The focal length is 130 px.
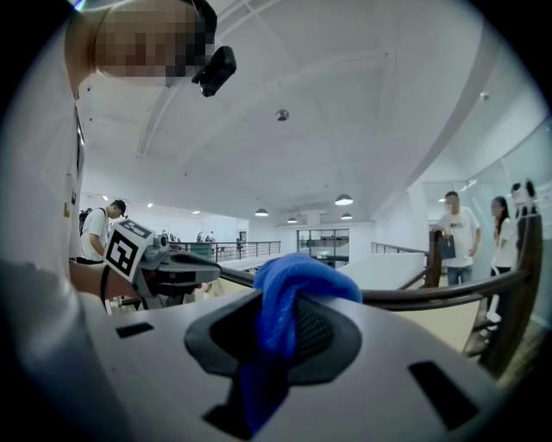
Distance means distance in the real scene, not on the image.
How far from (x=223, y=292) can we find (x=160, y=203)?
421.7cm

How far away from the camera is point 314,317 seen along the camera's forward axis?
0.07m

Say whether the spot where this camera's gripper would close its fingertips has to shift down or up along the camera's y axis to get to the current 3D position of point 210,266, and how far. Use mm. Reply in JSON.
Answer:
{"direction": "down", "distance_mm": 27}

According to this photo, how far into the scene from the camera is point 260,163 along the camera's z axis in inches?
138.36

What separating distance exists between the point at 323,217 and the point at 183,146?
21.306 ft

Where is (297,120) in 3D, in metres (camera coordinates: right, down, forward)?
(0.385, -2.043, 2.196)

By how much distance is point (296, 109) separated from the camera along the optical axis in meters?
1.96

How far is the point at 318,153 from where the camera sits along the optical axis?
9.867ft

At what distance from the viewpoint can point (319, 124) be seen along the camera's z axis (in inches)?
88.02

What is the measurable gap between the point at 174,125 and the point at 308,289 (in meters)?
3.80

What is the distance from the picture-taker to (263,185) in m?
4.58

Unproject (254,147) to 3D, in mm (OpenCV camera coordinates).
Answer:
(-570, -1861, 2924)

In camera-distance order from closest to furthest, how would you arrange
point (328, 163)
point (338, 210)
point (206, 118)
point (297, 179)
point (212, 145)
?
point (206, 118) < point (212, 145) < point (328, 163) < point (297, 179) < point (338, 210)

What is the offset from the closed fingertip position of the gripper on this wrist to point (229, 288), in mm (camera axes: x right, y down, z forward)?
(-277, 340, 588)

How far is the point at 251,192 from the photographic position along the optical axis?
521.7 cm

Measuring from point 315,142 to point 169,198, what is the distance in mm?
4476

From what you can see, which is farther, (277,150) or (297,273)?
(277,150)

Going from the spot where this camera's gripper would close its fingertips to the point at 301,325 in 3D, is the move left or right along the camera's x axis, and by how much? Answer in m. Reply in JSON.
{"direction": "right", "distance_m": 0.025}

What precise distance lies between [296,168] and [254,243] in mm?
4670

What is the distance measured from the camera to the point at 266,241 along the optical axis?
7347mm

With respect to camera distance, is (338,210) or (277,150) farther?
(338,210)

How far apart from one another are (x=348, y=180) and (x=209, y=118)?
430.7 centimetres

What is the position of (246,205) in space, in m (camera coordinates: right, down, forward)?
(-1.409, -0.772, 5.648)

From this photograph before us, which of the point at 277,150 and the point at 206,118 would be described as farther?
the point at 277,150

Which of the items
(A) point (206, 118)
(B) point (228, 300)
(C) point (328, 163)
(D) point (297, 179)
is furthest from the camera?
(D) point (297, 179)

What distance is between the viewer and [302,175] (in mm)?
3957

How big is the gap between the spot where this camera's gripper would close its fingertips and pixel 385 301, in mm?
521
